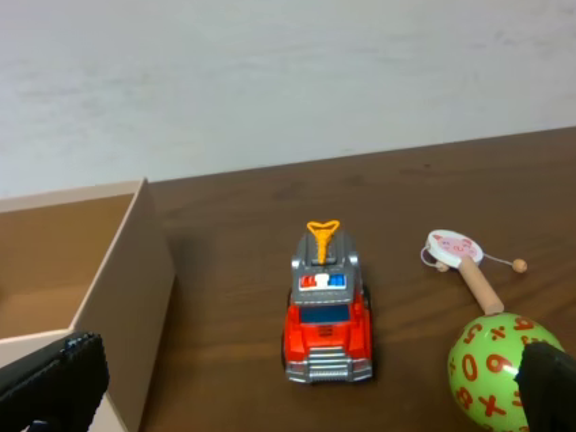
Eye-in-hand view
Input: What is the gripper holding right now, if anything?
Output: Nothing; it looks empty.
Input: Camera distance of the spot at (495, 425)? (in centimeters) Roughly is fine. Return JSON.
Output: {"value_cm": 23}
Input: How far is the drum at (463, 262) beyond the spot at (271, 419) as seen from the camera? (in centimeters) Roughly is fine. Return JSON.
Output: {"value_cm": 8}
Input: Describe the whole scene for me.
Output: A few toys sit on a dark brown wooden surface in front of a pale wall: a toy vehicle, a small rattle drum with a wooden handle, and a ball printed with numbers and symbols. An open box stands on the left. Dark gripper fingers show at the lower left and right edges.
Input: Taking 20cm as the threshold, is the spot at (162, 90) beyond it from the camera? Return JSON.
Output: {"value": true}
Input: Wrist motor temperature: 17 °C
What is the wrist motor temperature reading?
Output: 17 °C
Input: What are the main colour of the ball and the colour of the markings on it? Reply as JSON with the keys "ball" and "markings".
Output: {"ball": "green", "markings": "red"}
Input: Given 10cm, is the truck at (329, 318) nearer the camera than that? Return JSON.
Output: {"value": false}
